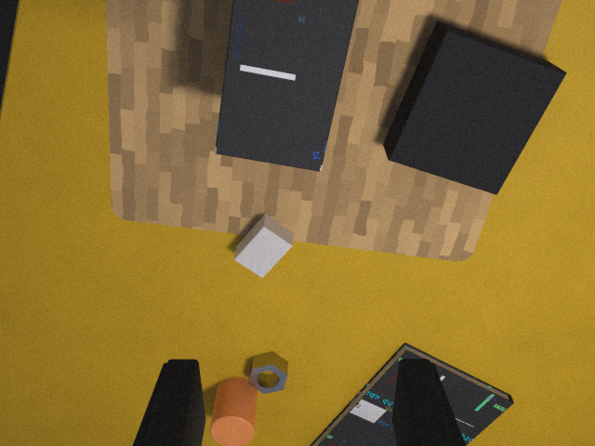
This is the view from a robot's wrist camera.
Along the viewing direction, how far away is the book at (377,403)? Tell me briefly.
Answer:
Approximately 51.9 cm.
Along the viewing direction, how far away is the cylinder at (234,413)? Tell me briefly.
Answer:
Approximately 48.1 cm.
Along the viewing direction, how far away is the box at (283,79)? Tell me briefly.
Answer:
Approximately 28.4 cm.
